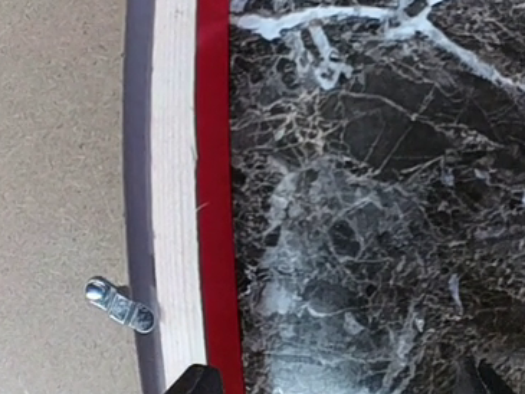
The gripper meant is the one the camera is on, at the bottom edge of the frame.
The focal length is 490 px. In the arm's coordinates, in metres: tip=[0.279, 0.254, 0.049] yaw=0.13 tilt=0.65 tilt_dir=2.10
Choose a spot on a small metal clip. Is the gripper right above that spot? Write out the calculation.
Small metal clip: at (101, 292)
Where the gripper would land: (378, 342)
Error right in the image ≈ -0.084 m
Error up in the image ≈ 0.010 m
Image right, in the arm's axes = (cos(yaw), sin(yaw)) = (cos(0.13), sin(0.13)) = (0.992, 0.130)
Image up, in the arm's axes = (-sin(yaw), cos(yaw)) = (-0.130, 0.992)
Move = error right × image right + error up × image up = -0.084 × (0.992, 0.130) + 0.010 × (-0.130, 0.992) = (-0.085, -0.001) m
Goal = tip + move = (0.279, 0.254) + (-0.085, -0.001) = (0.194, 0.253) m
Length of the move = √((-0.085)² + (-0.001)²) = 0.085 m
Lined up (within 0.02 m)? 0.085 ≥ 0.02, so no
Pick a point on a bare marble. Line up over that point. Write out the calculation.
Bare marble: at (519, 94)
Where the gripper would land: (378, 342)
Error right in the image ≈ 0.040 m
Error up in the image ≈ 0.068 m
Image right, in the arm's axes = (cos(yaw), sin(yaw)) = (cos(0.13), sin(0.13)) = (0.992, 0.130)
Image up, in the arm's axes = (-sin(yaw), cos(yaw)) = (-0.130, 0.992)
Move = error right × image right + error up × image up = 0.040 × (0.992, 0.130) + 0.068 × (-0.130, 0.992) = (0.031, 0.073) m
Goal = tip + move = (0.279, 0.254) + (0.031, 0.073) = (0.310, 0.327) m
Length of the move = √(0.031² + 0.073²) = 0.079 m
Lined up already (within 0.02 m)? 0.079 ≥ 0.02, so no
